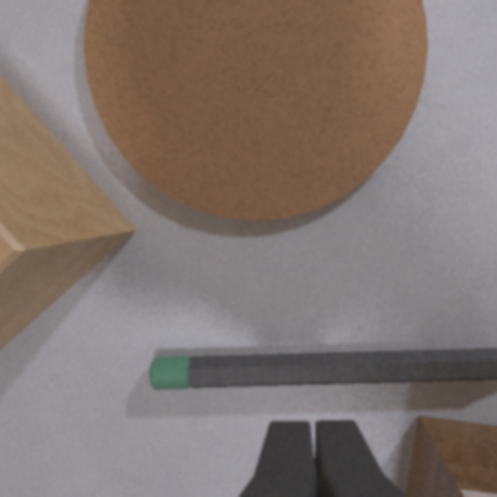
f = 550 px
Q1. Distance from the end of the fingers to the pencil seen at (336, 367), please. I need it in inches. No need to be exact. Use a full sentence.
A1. Measured from the fingertips, the pencil seen at (336, 367) is 2 inches away.

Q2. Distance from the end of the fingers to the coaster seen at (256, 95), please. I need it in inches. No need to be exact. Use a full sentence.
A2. Measured from the fingertips, the coaster seen at (256, 95) is 4 inches away.

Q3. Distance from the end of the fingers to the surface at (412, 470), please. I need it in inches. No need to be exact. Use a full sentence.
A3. Measured from the fingertips, the surface at (412, 470) is 3 inches away.

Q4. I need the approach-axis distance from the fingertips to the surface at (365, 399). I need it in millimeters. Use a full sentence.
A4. To be level with the surface at (365, 399), the gripper must still advance 61 millimeters.

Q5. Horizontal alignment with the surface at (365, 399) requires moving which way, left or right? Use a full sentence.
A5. From the hand's current position, the surface at (365, 399) is to the right.

